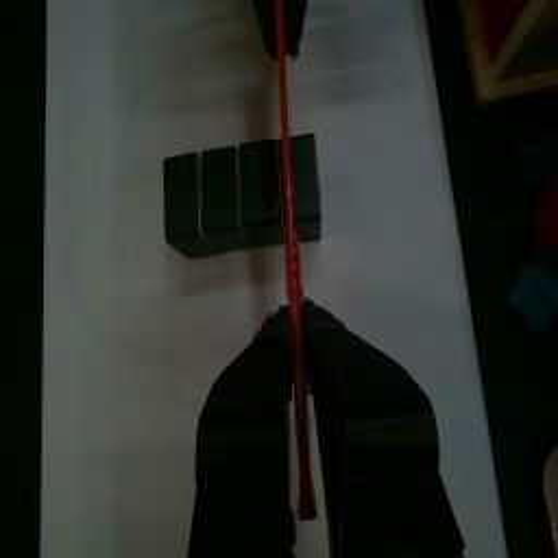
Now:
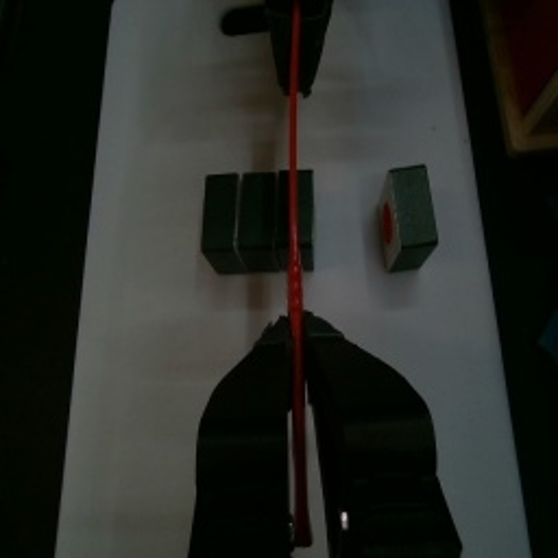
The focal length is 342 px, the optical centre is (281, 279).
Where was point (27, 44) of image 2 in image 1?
out of view
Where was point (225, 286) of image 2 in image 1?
[193, 271]
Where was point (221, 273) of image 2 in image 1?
[190, 257]
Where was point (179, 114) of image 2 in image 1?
[134, 92]
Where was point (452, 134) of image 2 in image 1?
[419, 86]
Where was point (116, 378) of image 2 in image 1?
[91, 374]
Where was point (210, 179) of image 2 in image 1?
[168, 162]
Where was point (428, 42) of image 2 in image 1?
out of view
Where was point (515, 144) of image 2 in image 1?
[483, 93]
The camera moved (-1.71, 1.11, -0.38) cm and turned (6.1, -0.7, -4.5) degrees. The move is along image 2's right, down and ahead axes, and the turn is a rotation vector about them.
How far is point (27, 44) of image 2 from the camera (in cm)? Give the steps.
In image 1: out of view, so can't triangulate
Depth by eye ≈ 26.9 cm
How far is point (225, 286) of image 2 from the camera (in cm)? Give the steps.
In image 1: (193, 271)
Lens distortion: small
With the camera's turn undone = (193, 271) rotated by (-6.1, 0.7, 4.5) degrees = (197, 301)
Parallax in x = 197 − 225 = -28 px
Pixels from centre = 197 − 281 = -84 px
Depth = (focal length × move right − pixels from centre × move ahead) / parallax = (342 × (-1.71) − (-84) × (-0.38)) / (-28) = (-584.82 − 31.92) / (-28) = -616.74 / (-28) = 22.0 cm
